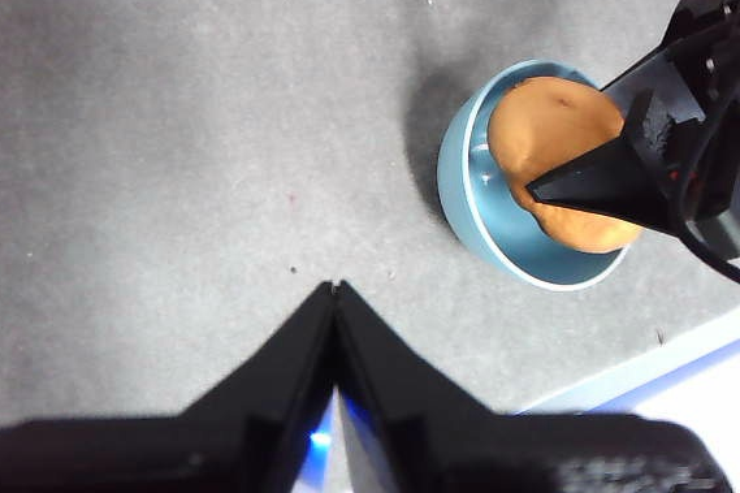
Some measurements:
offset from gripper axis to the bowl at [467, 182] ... Right 64 mm and down 29 mm
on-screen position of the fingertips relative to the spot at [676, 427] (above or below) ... Above
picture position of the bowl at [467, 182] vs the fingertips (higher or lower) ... Higher
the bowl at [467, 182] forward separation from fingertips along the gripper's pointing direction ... 161 mm
